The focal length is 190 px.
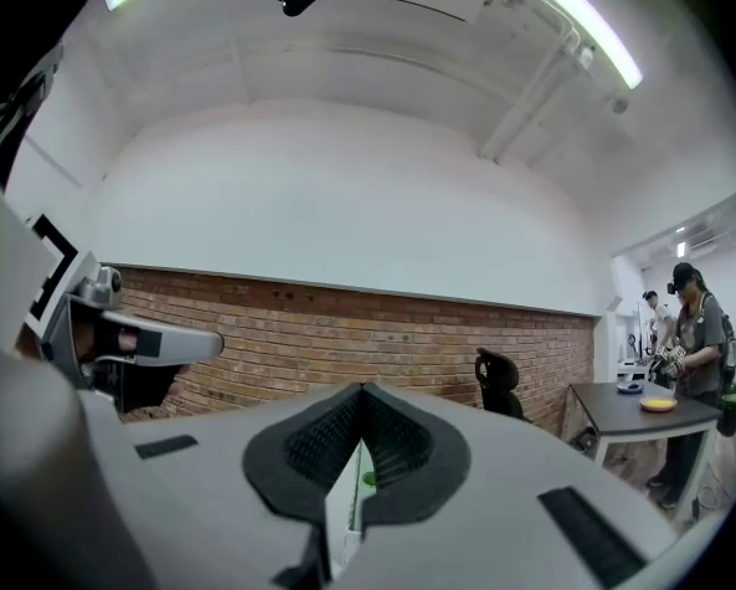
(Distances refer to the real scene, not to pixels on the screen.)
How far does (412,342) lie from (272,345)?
74.8cm

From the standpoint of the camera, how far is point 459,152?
4.109 feet

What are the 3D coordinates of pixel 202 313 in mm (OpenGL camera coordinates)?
(-927, -106, -847)

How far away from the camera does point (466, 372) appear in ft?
3.33

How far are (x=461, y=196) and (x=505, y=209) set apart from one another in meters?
0.43

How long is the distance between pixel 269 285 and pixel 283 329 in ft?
0.84

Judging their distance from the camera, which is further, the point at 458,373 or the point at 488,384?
the point at 458,373

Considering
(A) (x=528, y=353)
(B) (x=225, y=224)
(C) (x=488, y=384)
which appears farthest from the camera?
(A) (x=528, y=353)

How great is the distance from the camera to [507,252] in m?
1.09

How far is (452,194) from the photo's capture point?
1.12 m

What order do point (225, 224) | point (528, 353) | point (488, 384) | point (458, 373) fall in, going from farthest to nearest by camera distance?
point (528, 353) → point (458, 373) → point (225, 224) → point (488, 384)

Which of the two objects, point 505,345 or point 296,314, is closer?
point 296,314

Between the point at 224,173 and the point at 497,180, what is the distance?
2.06 metres

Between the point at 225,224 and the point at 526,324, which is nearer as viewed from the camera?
the point at 225,224

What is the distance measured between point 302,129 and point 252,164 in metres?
0.46

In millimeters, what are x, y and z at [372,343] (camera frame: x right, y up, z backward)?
(26, -256, -970)

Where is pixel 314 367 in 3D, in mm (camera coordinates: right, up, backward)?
(-270, -366, -897)

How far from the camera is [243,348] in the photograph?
0.85m

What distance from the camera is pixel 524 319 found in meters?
1.17

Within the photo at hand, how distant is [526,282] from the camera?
42.38 inches

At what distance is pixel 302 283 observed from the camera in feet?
2.87

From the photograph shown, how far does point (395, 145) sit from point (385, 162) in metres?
0.22

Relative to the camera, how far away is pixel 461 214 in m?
1.09
